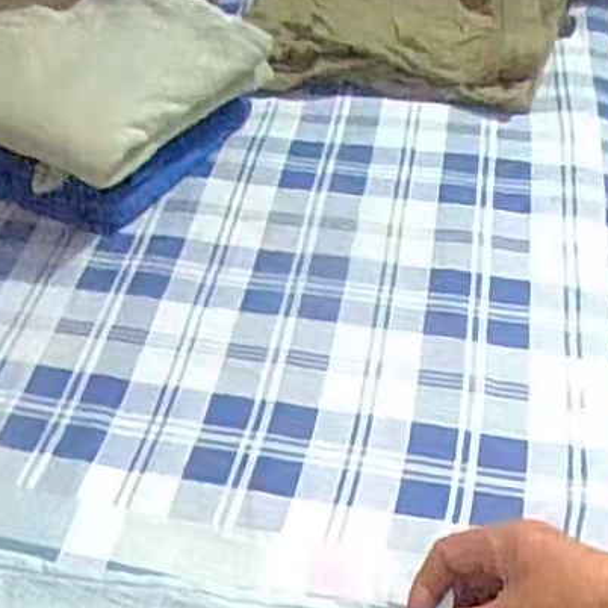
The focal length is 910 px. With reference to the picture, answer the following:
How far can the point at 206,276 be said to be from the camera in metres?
0.776

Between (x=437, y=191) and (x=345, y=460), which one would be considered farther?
(x=437, y=191)

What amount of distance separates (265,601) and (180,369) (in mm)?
211

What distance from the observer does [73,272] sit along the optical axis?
31.10 inches

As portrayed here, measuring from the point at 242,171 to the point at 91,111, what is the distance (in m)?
0.159

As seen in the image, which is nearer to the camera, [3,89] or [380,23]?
[3,89]

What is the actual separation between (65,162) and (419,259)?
30.6 centimetres

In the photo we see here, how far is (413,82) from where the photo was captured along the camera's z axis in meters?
0.945

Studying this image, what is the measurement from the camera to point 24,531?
0.596 metres

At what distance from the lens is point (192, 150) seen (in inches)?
34.72

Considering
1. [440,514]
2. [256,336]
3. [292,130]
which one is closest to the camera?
[440,514]

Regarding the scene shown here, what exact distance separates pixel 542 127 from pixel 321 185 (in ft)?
0.740

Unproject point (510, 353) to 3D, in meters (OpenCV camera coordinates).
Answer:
(0.155, 0.037, 0.692)

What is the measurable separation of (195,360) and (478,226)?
279mm

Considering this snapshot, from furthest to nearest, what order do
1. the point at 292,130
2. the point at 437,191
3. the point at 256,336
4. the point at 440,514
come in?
1. the point at 292,130
2. the point at 437,191
3. the point at 256,336
4. the point at 440,514

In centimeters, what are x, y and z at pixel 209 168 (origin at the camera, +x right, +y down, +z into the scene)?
(-9.1, -12.9, 88.1)

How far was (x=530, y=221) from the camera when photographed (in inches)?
31.76

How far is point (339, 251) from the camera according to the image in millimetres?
784

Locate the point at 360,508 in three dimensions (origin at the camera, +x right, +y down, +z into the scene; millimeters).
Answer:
(37, 132, 586)

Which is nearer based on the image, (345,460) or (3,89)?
(345,460)

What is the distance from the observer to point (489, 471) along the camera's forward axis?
1.997ft

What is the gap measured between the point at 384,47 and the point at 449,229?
0.249m

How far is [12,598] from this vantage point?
0.549 meters
